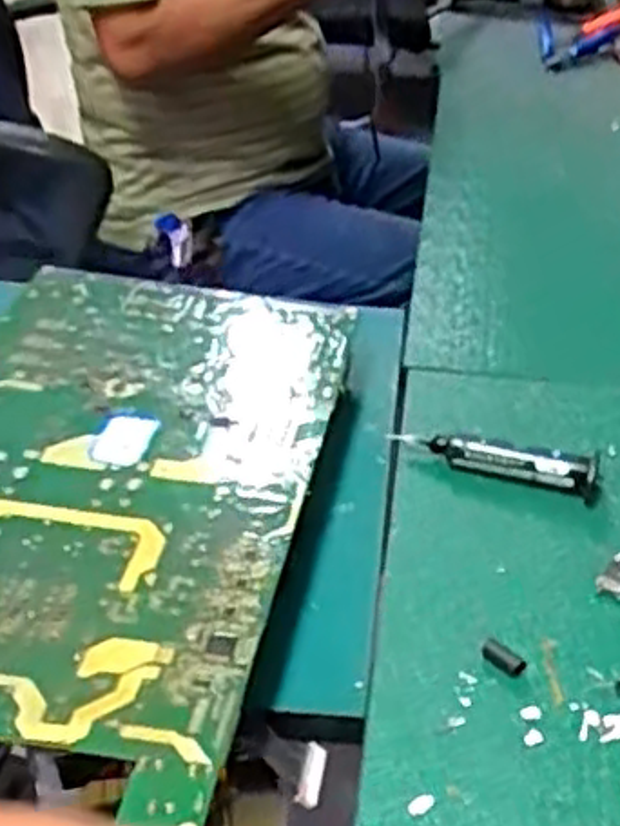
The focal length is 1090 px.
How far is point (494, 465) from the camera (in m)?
0.572
